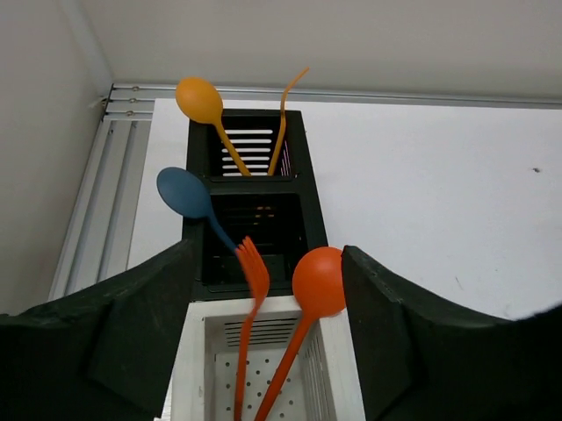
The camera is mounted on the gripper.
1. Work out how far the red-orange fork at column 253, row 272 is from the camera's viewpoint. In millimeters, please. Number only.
225
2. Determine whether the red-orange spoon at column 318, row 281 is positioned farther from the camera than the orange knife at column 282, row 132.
no
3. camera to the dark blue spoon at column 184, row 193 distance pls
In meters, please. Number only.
0.241
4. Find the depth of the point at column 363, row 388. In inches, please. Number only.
4.4
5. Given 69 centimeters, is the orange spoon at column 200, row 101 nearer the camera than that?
yes
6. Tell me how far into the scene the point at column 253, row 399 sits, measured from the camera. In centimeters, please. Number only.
30.1
